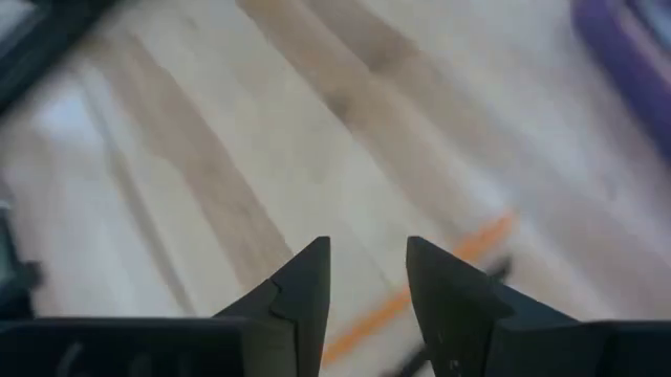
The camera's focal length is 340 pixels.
camera to pixel (218, 125) longer than camera to the pencil at (390, 310)? (yes/no) Answer: Yes
What's the depth to pixel (382, 62)? Answer in mm. Answer: Approx. 273 mm
Which has more distance from the camera: pixel (468, 335) or pixel (319, 187)? Answer: Pixel (319, 187)
Camera-to-pixel (92, 96) range? Answer in mm. Answer: Approx. 374 mm
what is distance of pixel (194, 173) to the camera
Answer in mm. Answer: Approx. 301 mm
Work out how far pixel (282, 48) is from the camera's viewpoint. Answer in mm. Answer: Approx. 308 mm
how far apart pixel (92, 96) and pixel (282, 48)
Answer in mm. Answer: Approx. 232 mm
